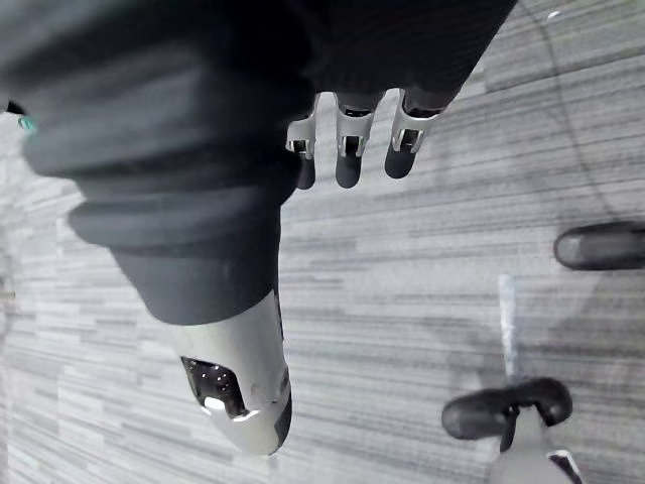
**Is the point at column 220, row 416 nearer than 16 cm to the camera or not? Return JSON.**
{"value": true}

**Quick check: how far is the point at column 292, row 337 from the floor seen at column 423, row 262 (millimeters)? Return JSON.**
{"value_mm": 334}

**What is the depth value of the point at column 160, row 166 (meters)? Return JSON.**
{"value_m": 0.05}

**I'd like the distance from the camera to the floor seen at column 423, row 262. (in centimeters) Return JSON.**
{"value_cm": 58}

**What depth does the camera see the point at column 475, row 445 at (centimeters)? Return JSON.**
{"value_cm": 52}

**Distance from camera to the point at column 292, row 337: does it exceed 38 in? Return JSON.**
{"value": false}

